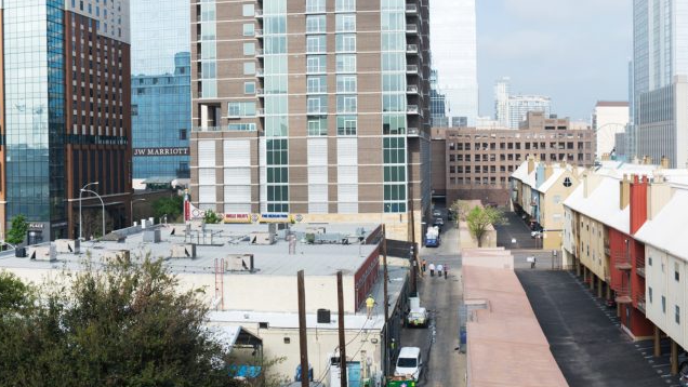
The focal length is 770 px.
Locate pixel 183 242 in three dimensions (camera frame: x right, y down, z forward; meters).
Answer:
(-11.56, 3.47, 57.24)

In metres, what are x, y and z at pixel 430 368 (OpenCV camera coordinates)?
(5.66, 11.23, 50.93)

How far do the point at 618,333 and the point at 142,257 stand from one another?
109 ft

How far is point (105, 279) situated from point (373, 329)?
15.3 m

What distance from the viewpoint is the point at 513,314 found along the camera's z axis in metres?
53.3

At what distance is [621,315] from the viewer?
57187mm

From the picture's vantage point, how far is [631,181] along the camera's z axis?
54.5 meters

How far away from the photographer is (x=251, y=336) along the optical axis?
39728 mm

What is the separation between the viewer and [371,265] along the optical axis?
174 ft

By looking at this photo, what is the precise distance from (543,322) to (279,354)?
82.7 feet

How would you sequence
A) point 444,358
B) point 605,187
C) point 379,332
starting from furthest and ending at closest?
point 605,187 > point 444,358 > point 379,332

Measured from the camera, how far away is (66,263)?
50.5 m

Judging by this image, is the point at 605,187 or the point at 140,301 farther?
the point at 605,187

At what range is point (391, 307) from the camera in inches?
2101

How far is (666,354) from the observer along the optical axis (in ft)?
160

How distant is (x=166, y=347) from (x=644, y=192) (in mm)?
37997

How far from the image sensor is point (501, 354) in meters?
43.3

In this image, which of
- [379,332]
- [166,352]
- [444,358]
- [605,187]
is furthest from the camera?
[605,187]

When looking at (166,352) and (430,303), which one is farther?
(430,303)

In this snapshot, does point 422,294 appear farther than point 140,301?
Yes

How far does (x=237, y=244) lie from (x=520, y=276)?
34132mm

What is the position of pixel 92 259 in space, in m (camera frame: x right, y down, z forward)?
(-15.78, 4.09, 50.17)

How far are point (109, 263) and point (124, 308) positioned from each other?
140 inches
